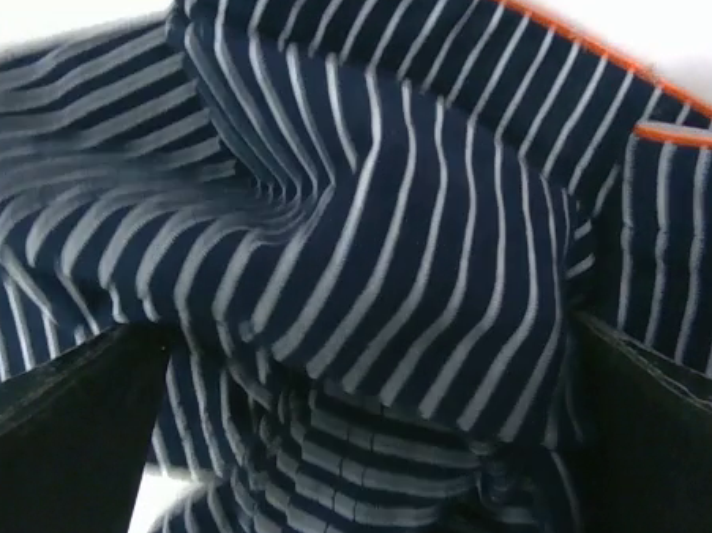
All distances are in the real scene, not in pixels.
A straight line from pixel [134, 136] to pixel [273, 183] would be 3.3 centimeters long.
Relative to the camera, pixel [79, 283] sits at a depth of 12.6 centimeters.
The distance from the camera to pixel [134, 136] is 14.3 centimeters.
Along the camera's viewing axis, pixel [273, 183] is 13.5 centimeters out.
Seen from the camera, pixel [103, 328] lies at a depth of 13.2 centimeters.
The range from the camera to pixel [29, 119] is 14.5 centimeters.
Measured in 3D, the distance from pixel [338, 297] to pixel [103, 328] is 4.9 centimeters.
